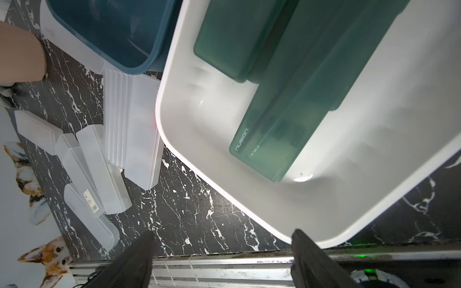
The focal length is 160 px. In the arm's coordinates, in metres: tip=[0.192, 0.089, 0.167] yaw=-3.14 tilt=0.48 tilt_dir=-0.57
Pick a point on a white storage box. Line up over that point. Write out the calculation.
White storage box: pixel (378, 143)
Where the gripper would land: (259, 176)
Offset right in the picture ≈ 0.116 m
Offset up in the picture ≈ 0.037 m
Picture right, in the arm's axes = (cos(yaw), sin(yaw)) = (cos(-3.14), sin(-3.14)) = (-1.000, -0.002)
Picture up, in the arm's axes = (-sin(yaw), cos(yaw)) = (0.002, -1.000)
Move = offset right * picture right + offset up * picture up = 0.116 * (-1.000, -0.002) + 0.037 * (0.002, -1.000) = (-0.116, -0.037) m
Goal = tip + move = (0.192, 0.089) + (-0.116, -0.037) = (0.076, 0.052) m
Length of the move = sqrt((-0.116)^2 + (-0.037)^2) = 0.122 m
Lined up before moving (within 0.02 m)? 0.122 >= 0.02, so no
